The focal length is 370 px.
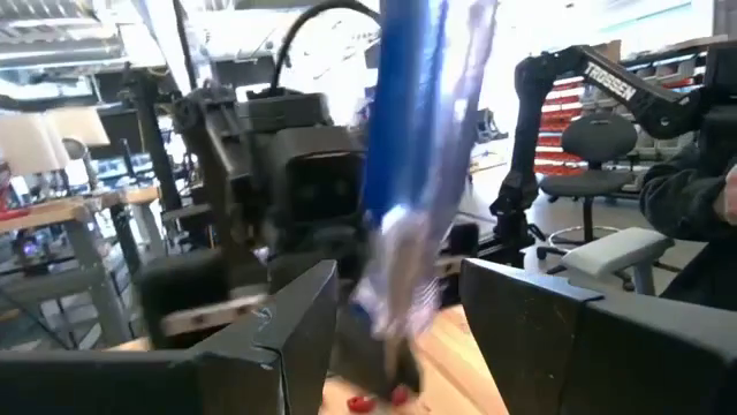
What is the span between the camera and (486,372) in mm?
486

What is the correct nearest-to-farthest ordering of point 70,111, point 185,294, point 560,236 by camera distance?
point 185,294 < point 70,111 < point 560,236

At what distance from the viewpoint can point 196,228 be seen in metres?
1.082

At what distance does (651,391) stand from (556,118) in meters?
4.040

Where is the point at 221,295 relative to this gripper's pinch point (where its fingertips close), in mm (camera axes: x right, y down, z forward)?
(-87, 24, 81)

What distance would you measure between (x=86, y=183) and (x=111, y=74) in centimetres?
279.2

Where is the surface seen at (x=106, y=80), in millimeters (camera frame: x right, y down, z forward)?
(-2918, -1442, 4065)

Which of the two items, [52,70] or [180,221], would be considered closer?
[180,221]

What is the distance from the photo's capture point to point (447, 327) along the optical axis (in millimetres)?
600

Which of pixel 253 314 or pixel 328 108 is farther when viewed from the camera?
pixel 328 108

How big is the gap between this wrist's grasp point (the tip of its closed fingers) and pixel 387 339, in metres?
0.044

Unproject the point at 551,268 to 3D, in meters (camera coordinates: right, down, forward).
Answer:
(1.136, 0.359, 2.352)

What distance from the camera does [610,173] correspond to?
227.6 cm

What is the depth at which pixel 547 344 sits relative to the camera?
67 mm

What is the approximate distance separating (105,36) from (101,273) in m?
3.337

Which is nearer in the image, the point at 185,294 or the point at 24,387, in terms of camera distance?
the point at 24,387

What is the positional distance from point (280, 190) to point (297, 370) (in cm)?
14.7

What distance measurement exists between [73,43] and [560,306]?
5231 millimetres

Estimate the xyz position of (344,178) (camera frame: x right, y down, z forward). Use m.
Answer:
(-0.015, -0.018, 0.207)

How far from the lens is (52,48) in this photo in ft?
12.540

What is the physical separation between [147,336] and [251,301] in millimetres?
47

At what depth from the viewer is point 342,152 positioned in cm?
20.1

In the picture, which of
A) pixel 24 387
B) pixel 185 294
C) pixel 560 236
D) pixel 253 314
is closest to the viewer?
pixel 24 387

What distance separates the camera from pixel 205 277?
0.183 m

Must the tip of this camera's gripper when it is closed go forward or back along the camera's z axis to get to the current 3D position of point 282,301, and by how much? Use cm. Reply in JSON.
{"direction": "back", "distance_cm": 3.4}

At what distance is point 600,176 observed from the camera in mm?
2218

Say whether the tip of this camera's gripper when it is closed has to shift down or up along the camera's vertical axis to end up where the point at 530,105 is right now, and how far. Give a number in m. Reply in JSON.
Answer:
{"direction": "up", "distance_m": 0.239}
